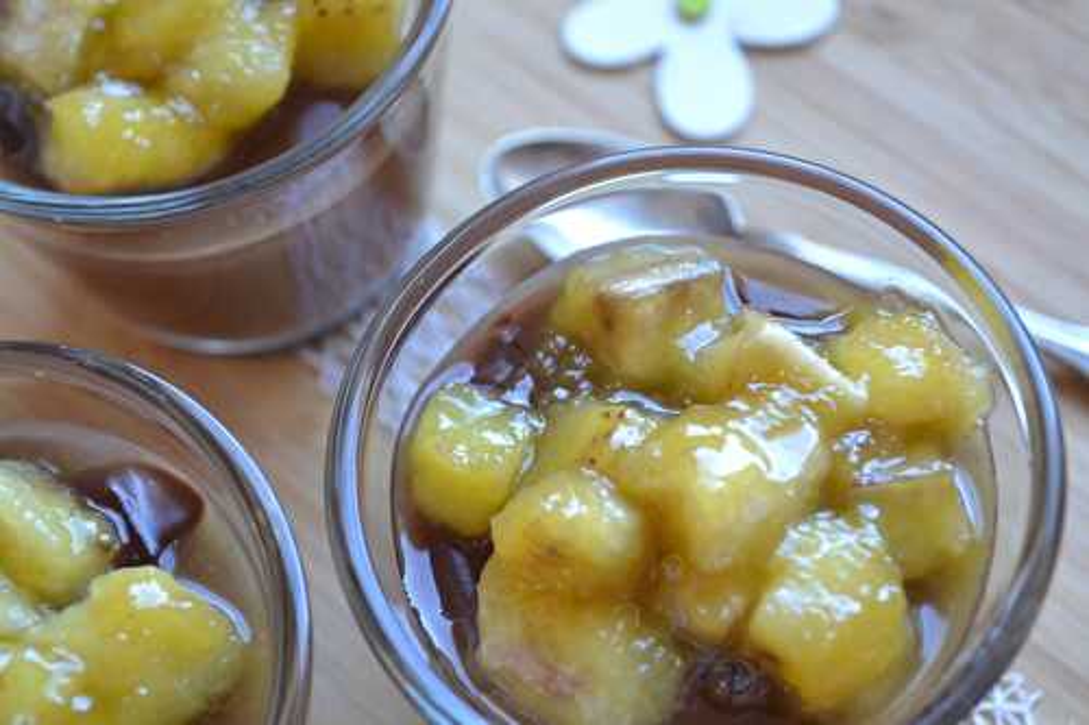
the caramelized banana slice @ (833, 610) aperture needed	0.020 metres
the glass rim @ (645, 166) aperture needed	0.079 metres
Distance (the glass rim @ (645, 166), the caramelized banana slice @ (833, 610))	0.062 metres
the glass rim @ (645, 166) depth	0.263 metres
